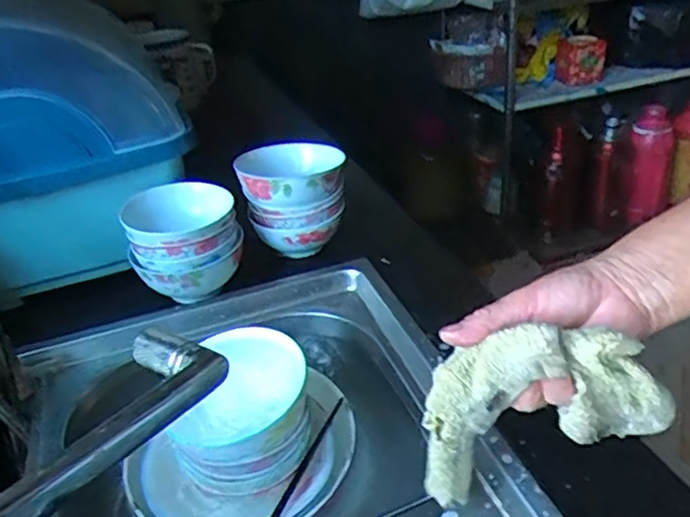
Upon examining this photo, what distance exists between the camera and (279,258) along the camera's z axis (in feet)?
2.390

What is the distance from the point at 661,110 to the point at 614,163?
0.268 meters

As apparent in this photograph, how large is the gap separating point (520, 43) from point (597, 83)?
1.005 ft

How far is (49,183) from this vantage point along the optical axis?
24.54 inches

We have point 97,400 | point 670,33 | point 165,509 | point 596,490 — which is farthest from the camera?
point 670,33

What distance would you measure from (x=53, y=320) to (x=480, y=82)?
5.989 ft

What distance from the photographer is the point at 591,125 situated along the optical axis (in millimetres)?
2435

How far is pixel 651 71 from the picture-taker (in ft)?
7.059

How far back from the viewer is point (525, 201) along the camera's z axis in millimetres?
2275

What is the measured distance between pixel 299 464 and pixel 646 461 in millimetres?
267

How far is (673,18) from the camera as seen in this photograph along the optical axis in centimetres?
210.9

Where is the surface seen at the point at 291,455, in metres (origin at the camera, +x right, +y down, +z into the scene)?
(-0.043, 0.159, 0.501)

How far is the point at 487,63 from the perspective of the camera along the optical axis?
218.4cm

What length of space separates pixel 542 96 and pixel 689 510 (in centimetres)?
191.8

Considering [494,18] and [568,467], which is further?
[494,18]

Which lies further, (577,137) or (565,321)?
(577,137)

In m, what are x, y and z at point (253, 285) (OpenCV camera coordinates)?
(-0.101, 0.030, 0.689)

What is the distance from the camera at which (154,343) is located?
40.2cm

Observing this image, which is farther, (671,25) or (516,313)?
(671,25)

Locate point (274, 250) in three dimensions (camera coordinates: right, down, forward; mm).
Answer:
(-82, -9, 731)

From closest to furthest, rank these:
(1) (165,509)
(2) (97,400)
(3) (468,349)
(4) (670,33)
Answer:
(3) (468,349), (1) (165,509), (2) (97,400), (4) (670,33)

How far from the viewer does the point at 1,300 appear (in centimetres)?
67.8

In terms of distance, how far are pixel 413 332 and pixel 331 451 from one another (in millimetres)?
140
